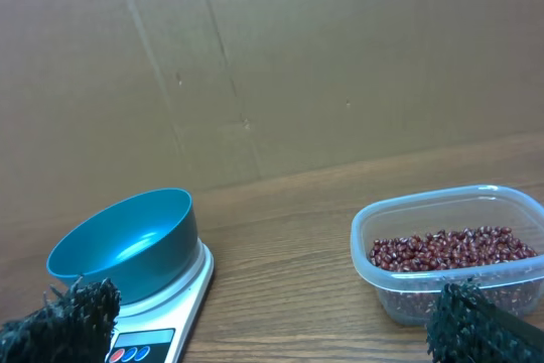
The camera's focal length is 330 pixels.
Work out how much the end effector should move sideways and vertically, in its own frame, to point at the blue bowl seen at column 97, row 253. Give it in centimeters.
23.7 centimeters to the left, 19.0 centimeters down.
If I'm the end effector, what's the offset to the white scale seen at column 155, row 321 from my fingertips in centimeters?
13.1 centimeters to the left, 20.5 centimeters down, 17.6 centimeters forward.
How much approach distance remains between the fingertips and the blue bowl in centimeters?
26.9 centimeters.
